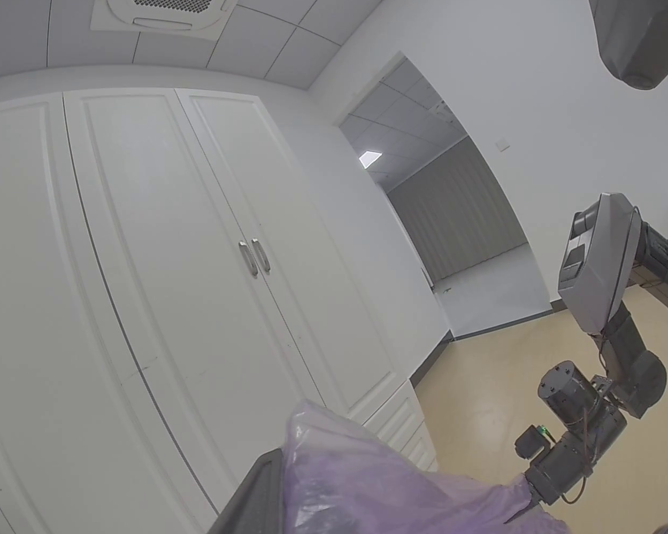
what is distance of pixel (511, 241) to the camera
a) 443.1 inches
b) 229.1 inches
b) 229.1 inches
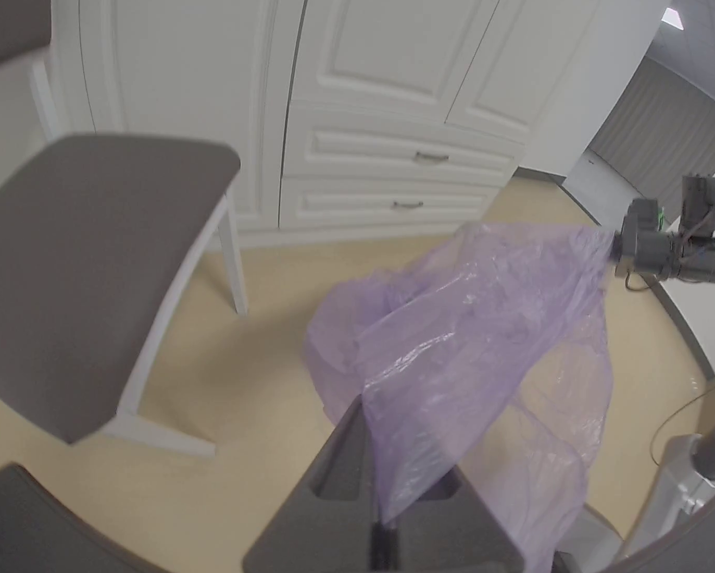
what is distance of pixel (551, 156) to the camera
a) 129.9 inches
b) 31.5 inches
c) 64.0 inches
c) 64.0 inches
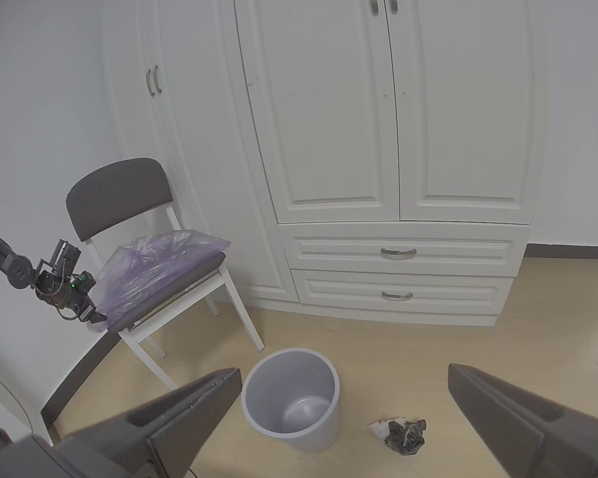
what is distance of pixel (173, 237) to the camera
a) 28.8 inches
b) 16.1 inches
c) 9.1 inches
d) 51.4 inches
a) 28.8 inches
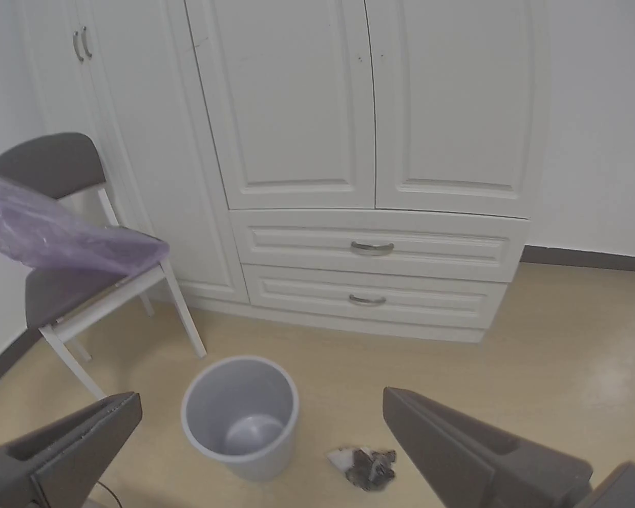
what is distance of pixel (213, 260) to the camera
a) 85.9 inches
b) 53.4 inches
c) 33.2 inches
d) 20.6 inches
c) 33.2 inches
